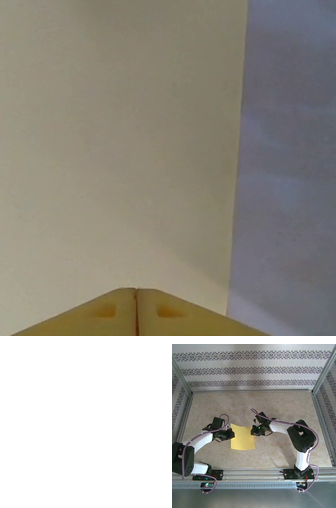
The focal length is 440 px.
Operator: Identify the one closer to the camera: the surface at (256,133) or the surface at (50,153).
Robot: the surface at (256,133)
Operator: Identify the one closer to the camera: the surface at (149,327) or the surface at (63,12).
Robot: the surface at (149,327)
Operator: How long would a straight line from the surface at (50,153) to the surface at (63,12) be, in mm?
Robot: 38mm
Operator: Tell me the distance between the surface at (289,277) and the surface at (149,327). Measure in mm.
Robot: 34mm
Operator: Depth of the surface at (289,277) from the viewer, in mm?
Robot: 94mm
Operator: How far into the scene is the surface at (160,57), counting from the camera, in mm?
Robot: 94mm
